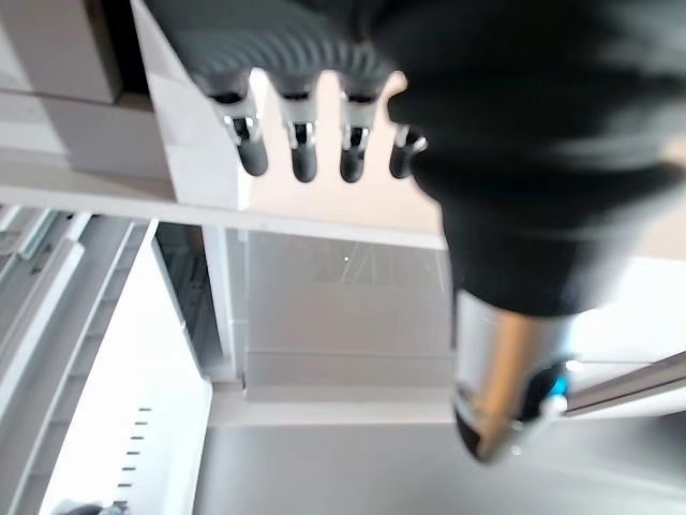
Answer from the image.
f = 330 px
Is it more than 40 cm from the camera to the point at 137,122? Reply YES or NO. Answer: NO
